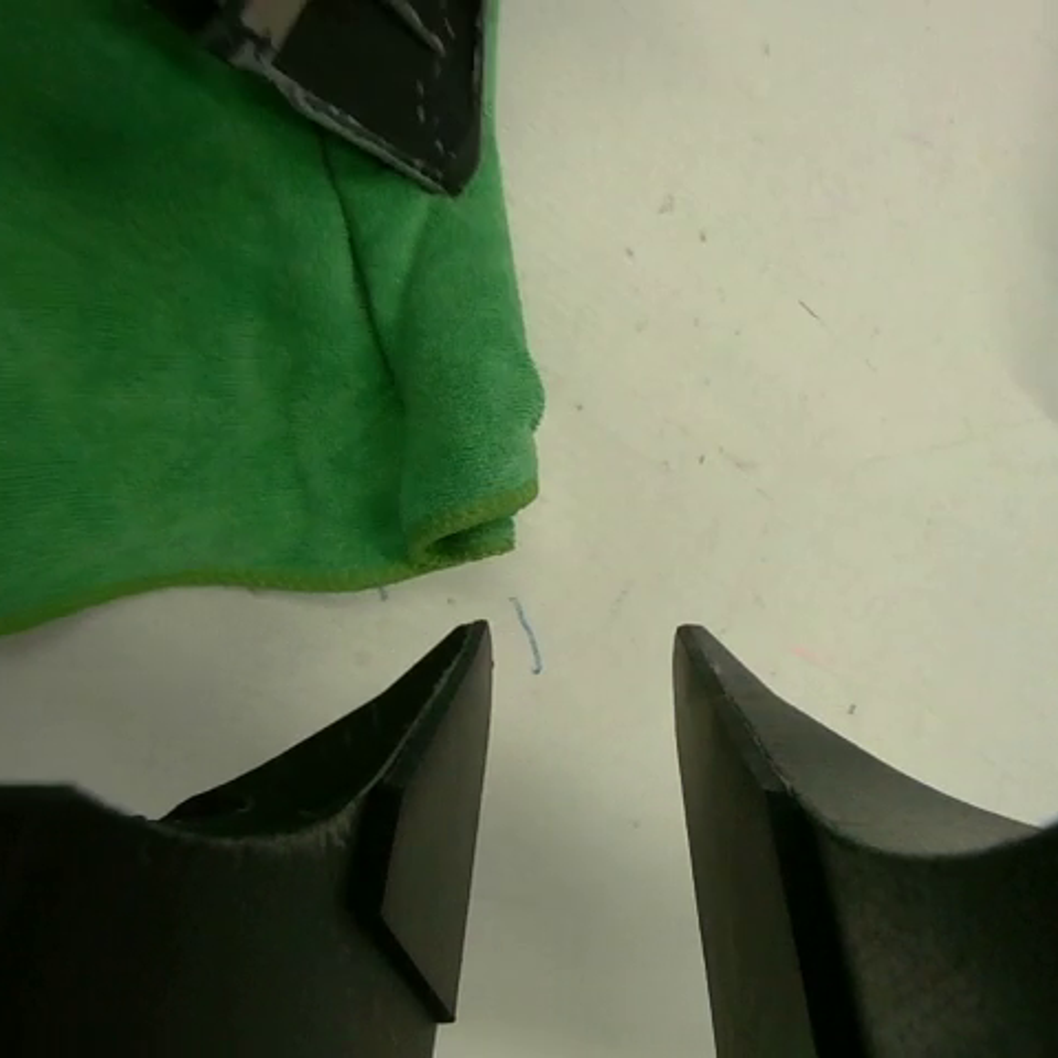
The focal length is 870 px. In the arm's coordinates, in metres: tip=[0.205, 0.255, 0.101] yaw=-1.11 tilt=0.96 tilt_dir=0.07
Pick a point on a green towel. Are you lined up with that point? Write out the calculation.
Green towel: pixel (181, 347)
Spot straight below the gripper: (420, 605)
Gap right in the picture ~ -0.059 m
Gap up in the picture ~ 0.059 m
Picture right, in the arm's axes = (cos(yaw), sin(yaw)) = (cos(-1.11), sin(-1.11)) = (0.445, -0.896)
Picture up, in the arm's axes = (-sin(yaw), cos(yaw)) = (0.896, 0.445)
Move = gap right * picture right + gap up * picture up = -0.059 * (0.445, -0.896) + 0.059 * (0.896, 0.445) = (0.027, 0.079) m
Target = tip + move = (0.205, 0.255) + (0.027, 0.079) = (0.232, 0.334) m
Length of the move = sqrt(0.027**2 + 0.079**2) = 0.083 m
Lined up (within 0.02 m)? 0.083 >= 0.02, so no
